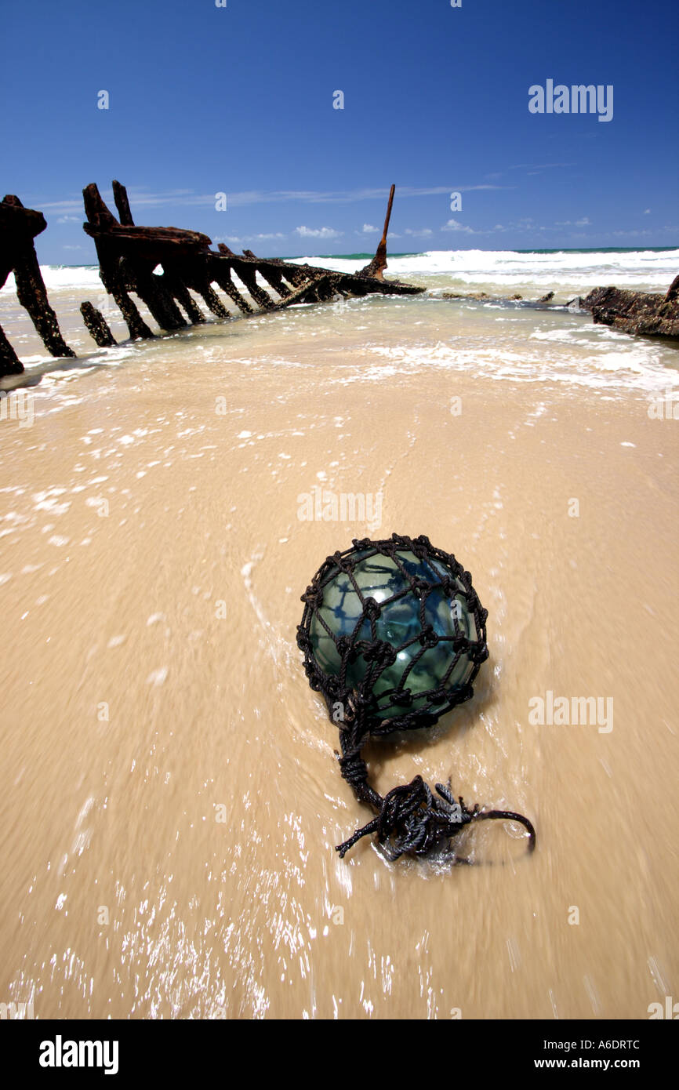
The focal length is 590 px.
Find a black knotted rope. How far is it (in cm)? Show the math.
Pixel: (408, 707)
Edge pixels: (376, 541), (415, 855)
Size in pixels = √((415 − 376)² + (855 − 541)²) = 316 px
Actual size ≈ 48.0 cm
Depth = focal length × actual size ÷ size in pixels = 590 × 48.0 ÷ 316 = 89.6 cm
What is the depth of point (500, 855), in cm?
84.3
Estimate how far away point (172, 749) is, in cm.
97.1
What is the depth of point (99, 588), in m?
1.289
